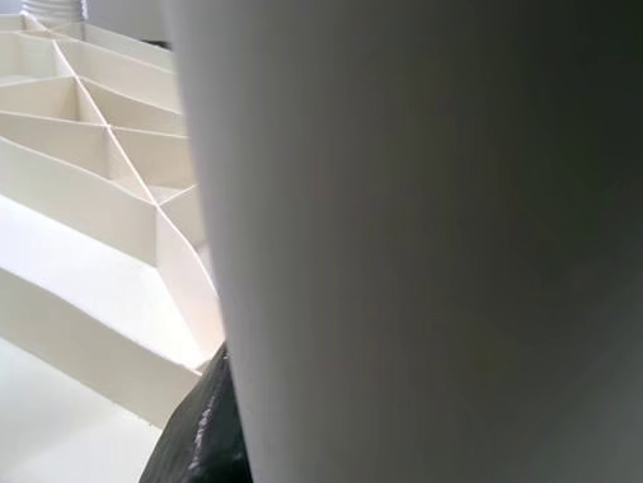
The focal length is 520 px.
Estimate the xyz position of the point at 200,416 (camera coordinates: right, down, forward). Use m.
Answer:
(-0.015, 0.021, 0.063)

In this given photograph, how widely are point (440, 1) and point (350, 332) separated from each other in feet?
0.10

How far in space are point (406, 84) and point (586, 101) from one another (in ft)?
0.05

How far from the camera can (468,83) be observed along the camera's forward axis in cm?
4.0

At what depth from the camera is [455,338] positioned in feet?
0.16

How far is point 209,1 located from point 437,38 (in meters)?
0.02

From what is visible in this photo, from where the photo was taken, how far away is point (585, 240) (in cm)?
4.3

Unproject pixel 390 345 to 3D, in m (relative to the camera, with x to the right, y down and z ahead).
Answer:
(0.007, 0.010, 0.050)

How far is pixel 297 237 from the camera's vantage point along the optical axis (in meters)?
0.05

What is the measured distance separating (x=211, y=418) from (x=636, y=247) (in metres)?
0.05

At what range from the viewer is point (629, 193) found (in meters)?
0.04

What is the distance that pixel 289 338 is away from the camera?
0.180ft

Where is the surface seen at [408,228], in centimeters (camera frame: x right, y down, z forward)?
(0.8, -0.1, 4.5)

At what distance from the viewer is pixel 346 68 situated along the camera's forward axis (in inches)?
1.70

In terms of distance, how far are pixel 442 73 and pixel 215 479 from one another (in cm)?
4.8

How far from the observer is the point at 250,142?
50 millimetres

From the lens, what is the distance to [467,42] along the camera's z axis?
39 mm
